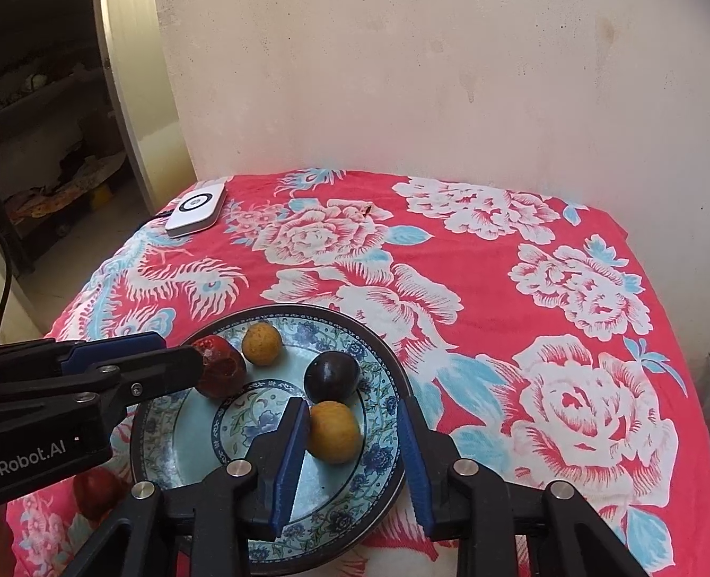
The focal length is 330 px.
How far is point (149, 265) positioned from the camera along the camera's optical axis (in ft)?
0.913

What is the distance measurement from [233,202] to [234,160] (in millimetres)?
89

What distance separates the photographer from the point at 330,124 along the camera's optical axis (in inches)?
13.47

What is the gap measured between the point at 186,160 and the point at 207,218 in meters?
1.407

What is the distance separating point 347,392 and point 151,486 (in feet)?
0.311

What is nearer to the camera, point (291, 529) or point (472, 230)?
point (291, 529)

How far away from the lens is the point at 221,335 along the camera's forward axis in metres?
0.185

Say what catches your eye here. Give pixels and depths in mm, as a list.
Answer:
- blue patterned plate [354, 474]: 125 mm
- brown fruit [260, 342]: 164 mm
- dark red pomegranate [218, 372]: 147 mm
- dark plum [331, 376]: 140 mm

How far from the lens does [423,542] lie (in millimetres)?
101

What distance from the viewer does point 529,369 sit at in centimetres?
16.3

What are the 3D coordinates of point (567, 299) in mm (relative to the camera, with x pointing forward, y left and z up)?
(202, -154, -4)

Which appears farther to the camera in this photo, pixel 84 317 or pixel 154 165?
pixel 154 165

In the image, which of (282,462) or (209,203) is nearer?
(282,462)

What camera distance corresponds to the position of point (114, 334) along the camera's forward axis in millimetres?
208

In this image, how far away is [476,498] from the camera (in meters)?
0.060

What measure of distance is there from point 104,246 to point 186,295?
1945 mm

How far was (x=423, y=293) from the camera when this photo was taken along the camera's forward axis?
217 millimetres

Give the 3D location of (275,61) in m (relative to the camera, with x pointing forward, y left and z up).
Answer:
(0.298, 0.088, 0.261)
